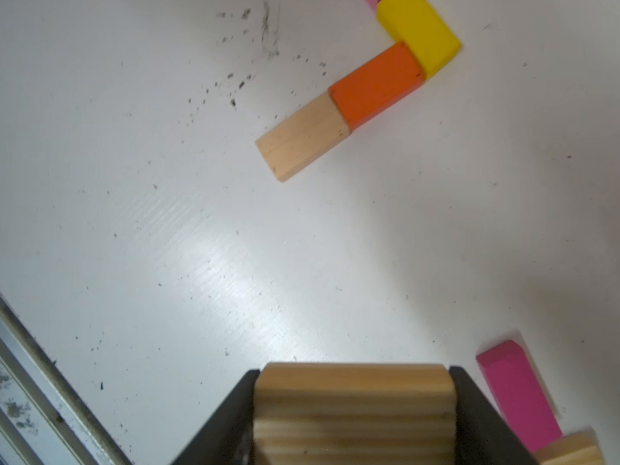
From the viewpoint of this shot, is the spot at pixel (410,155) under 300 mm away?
yes

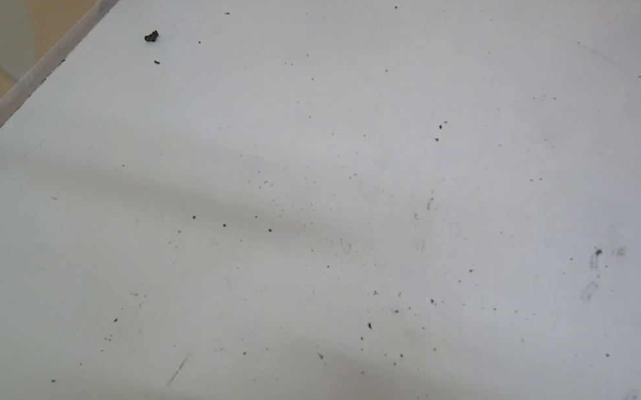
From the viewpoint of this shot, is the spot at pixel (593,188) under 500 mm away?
yes

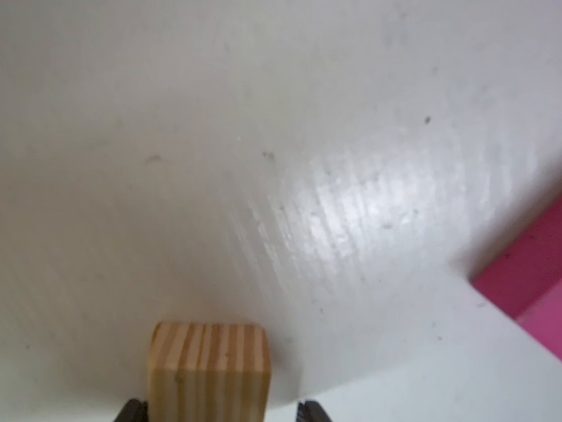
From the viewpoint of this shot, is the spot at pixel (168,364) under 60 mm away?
no

